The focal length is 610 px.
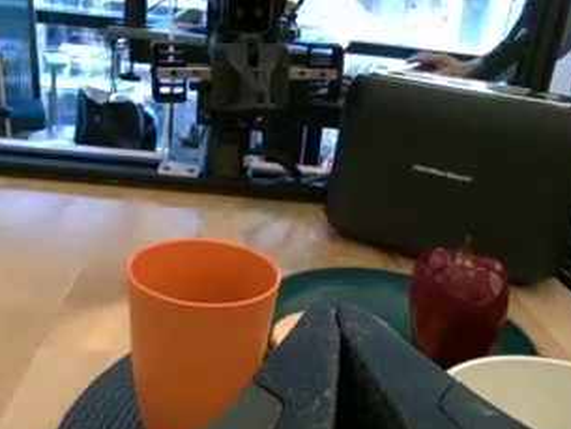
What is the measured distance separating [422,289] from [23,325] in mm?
283

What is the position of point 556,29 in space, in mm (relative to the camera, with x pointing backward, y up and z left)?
(-713, 217, -317)

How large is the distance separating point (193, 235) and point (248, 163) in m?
0.183

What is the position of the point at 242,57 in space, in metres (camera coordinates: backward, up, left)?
(-0.548, 0.142, 0.039)

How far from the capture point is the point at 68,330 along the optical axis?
42.9 centimetres

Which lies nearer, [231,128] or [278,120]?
[231,128]

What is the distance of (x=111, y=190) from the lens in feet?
2.374

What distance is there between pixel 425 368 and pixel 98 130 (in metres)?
3.406

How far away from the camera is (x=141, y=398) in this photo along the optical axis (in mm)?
324

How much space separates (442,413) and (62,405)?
0.337 metres

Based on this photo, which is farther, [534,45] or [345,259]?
[534,45]

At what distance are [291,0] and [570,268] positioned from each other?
39.4 cm

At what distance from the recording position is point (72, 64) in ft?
11.207

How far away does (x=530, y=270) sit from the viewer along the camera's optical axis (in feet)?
1.893

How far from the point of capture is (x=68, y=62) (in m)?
3.412

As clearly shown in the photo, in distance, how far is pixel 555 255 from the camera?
57.3 centimetres

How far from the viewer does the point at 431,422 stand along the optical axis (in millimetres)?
64

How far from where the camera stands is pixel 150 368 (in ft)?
1.007

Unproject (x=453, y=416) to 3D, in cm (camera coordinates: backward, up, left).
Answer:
(-6.6, -2.2, -1.8)

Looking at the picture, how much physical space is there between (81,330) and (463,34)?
3.520 metres

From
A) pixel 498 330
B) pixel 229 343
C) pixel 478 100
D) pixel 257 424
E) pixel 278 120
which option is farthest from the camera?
pixel 278 120

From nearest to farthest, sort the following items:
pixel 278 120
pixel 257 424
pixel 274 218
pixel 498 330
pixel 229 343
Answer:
1. pixel 257 424
2. pixel 229 343
3. pixel 498 330
4. pixel 274 218
5. pixel 278 120

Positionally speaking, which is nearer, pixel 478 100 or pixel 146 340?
pixel 146 340
